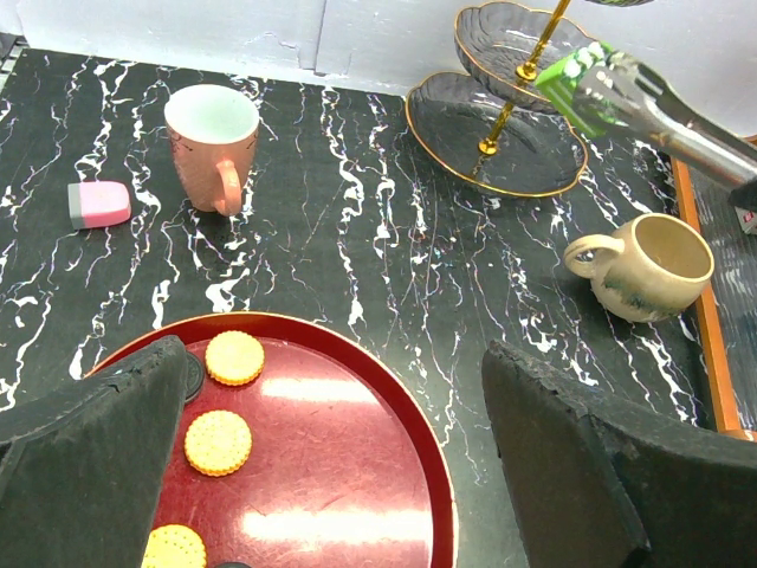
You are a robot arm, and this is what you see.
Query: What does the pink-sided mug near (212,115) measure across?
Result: 7.2 centimetres
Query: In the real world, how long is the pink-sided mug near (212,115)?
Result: 11.6 centimetres
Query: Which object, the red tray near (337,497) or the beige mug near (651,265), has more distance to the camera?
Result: the beige mug
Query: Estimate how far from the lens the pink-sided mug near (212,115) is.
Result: 45.7 centimetres
